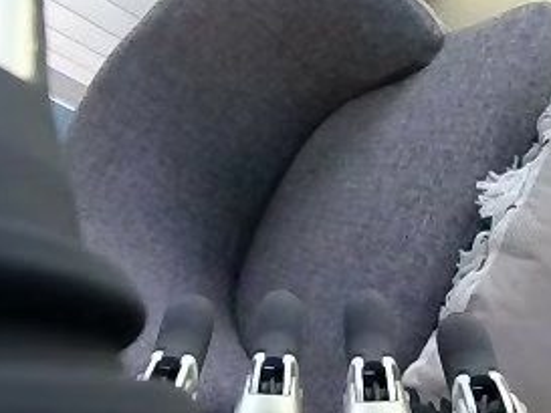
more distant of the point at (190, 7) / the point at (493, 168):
point at (190, 7)
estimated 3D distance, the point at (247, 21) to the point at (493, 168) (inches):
21
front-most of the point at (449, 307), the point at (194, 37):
point at (449, 307)
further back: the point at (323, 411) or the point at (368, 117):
point at (368, 117)
